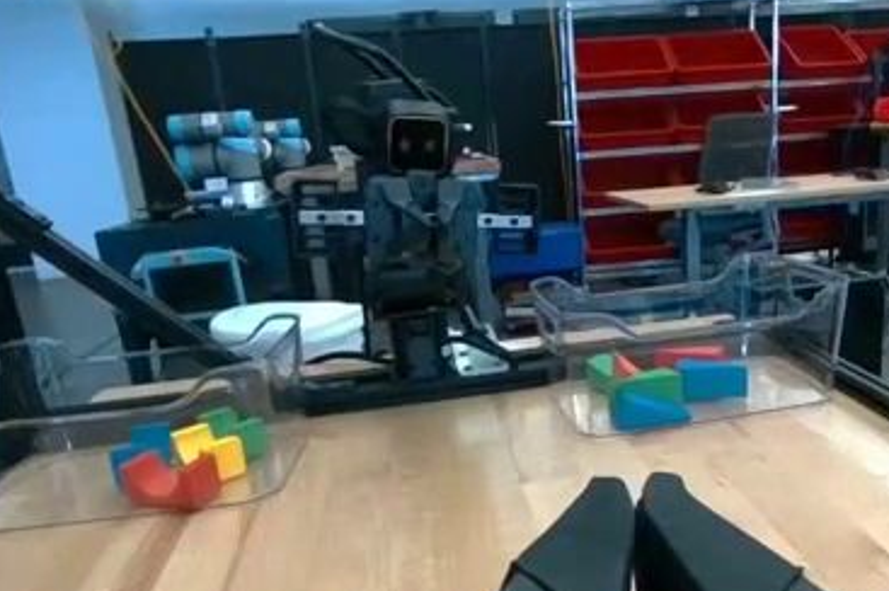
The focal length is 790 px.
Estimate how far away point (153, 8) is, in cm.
442.4
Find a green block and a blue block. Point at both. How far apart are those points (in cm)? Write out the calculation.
Green block: pixel (657, 381), depth ≈ 67.0 cm
Blue block: pixel (715, 379), depth ≈ 68.2 cm
Gap in the image plane ≈ 5.2 cm
Depth gap = 68.2 − 67.0 = 1.2 cm
Straight-line distance = √(gap in the image plane² + depth gap²) = √(5.2² + 1.2²) = 5.3 cm
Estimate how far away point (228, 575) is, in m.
0.476
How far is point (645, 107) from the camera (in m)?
4.050
